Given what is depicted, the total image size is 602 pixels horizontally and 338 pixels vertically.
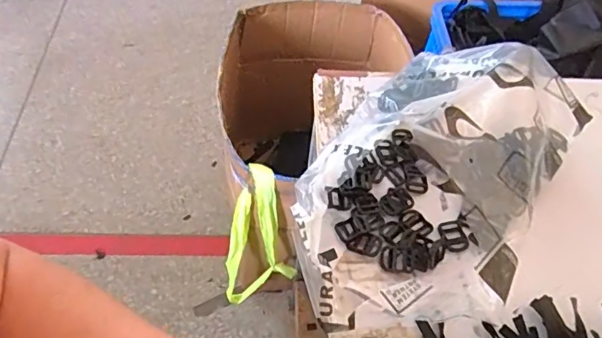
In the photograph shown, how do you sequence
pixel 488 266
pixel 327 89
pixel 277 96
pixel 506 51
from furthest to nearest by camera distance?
pixel 277 96 > pixel 327 89 > pixel 506 51 > pixel 488 266

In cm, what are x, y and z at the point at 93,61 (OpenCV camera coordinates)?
(-67.4, -35.1, 164.7)

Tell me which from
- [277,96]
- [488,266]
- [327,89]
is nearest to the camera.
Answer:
[488,266]

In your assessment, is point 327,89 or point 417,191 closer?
point 417,191

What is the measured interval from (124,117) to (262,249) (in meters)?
0.744

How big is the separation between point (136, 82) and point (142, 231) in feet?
1.694

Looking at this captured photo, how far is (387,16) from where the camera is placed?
119.4cm

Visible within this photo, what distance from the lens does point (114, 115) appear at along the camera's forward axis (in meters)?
1.527

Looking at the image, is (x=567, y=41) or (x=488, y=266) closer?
(x=488, y=266)

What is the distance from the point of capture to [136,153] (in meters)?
1.513

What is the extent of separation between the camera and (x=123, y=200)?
1.402 m

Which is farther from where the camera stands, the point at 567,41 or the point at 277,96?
the point at 277,96

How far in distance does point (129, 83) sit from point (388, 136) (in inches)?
46.61

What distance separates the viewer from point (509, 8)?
104.3 cm

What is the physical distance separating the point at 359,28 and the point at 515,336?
0.909 metres

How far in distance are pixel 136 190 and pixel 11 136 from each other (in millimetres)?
409

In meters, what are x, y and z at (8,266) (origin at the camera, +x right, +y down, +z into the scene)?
(-0.198, 0.066, 0.343)

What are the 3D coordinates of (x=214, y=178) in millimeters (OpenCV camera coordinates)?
(-245, 26, 1443)

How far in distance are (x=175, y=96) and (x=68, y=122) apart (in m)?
0.324

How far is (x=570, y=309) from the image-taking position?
0.511 metres

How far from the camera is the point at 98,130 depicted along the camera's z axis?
150.6 centimetres

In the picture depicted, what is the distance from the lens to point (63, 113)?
1520 mm

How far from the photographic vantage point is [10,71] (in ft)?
5.288
